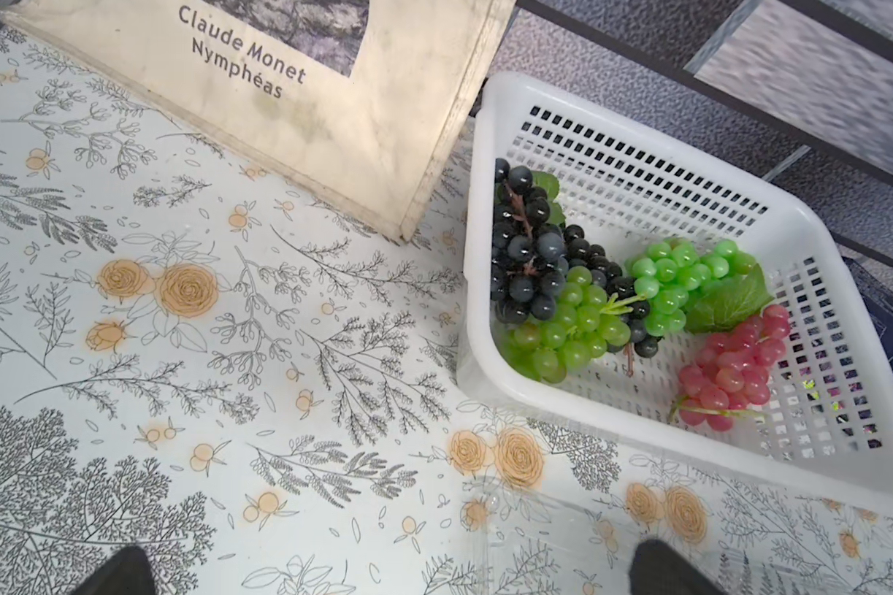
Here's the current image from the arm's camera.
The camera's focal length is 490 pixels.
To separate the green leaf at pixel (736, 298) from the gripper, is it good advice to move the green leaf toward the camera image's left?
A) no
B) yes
A
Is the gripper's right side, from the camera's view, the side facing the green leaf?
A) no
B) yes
B
